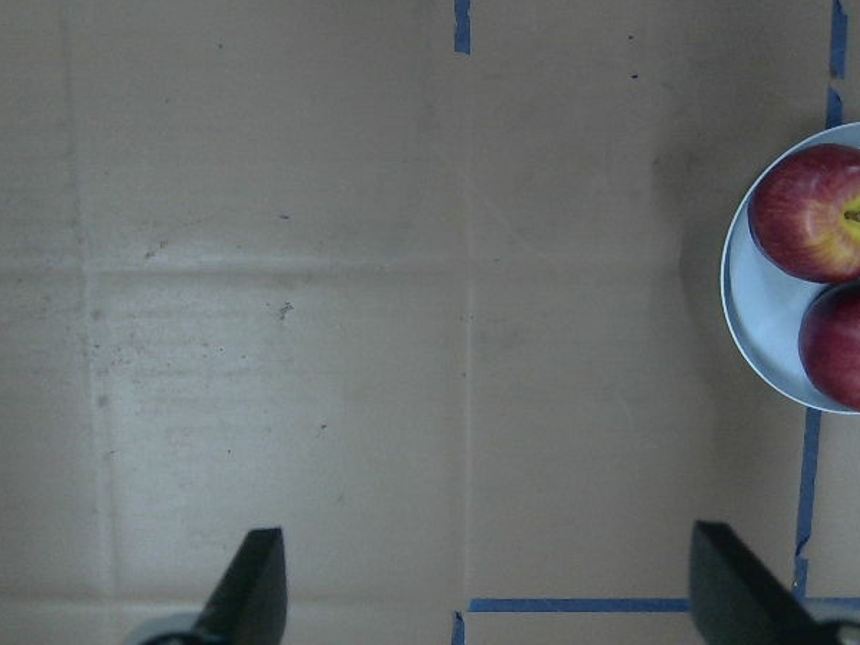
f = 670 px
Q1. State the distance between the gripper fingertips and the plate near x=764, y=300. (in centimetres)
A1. 33.8

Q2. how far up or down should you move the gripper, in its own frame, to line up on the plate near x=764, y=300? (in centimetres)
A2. up 3.2

